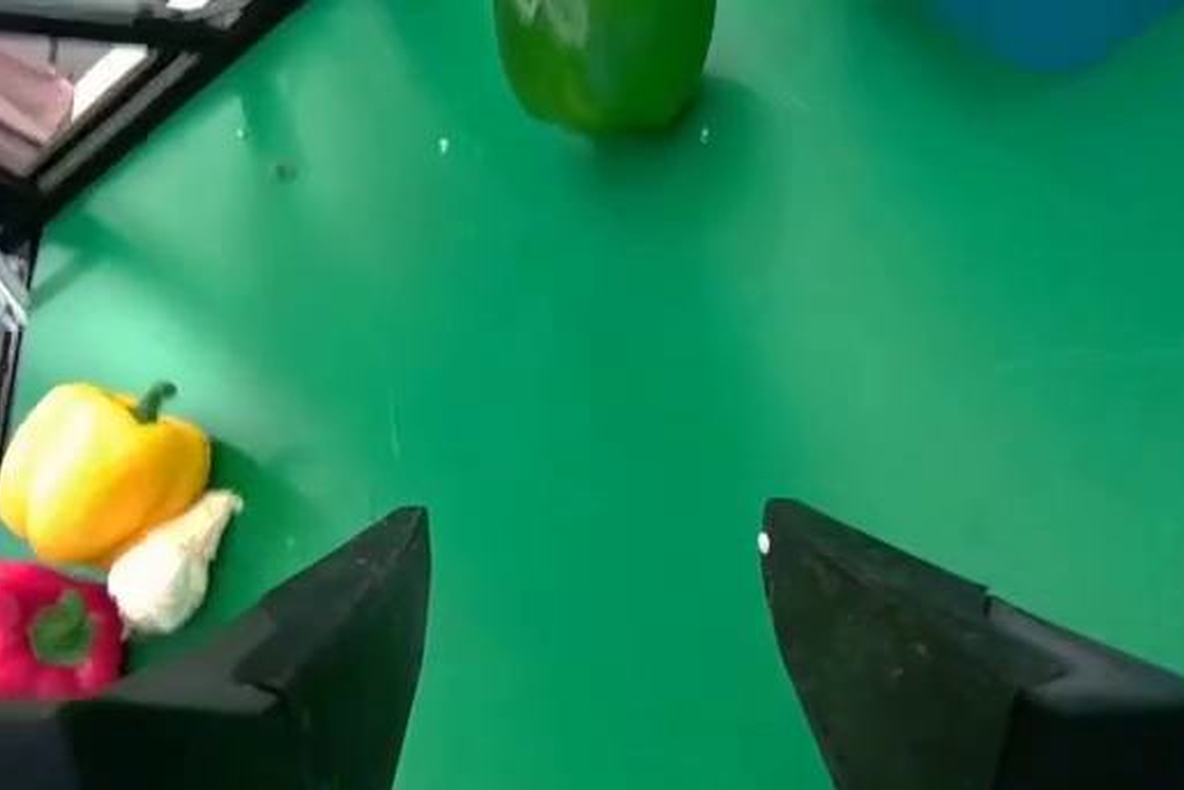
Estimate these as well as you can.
What is the distance between the blue basket at x=1051, y=35 and the tiny red pepper at x=17, y=625, measured point to point? Say it as you would aloud. Answer: forty-three centimetres
What's the depth of the yellow pepper at x=104, y=471 in this frame? Say it as you would aloud. Answer: thirty-two centimetres
Depth reading at the green pepper at x=600, y=56? Say it as you would aloud. Answer: twenty-seven centimetres
What distance is the blue basket from the camera at? Say it as you would aloud. Answer: twenty-two centimetres
Set the gripper width for the yellow pepper at x=104, y=471: how wide is it? Say it as you would aloud. Answer: eight centimetres
What's the 3D distance the green pepper at x=600, y=56 to the yellow pepper at x=104, y=471? Say it as you would aloud. Answer: twenty-six centimetres
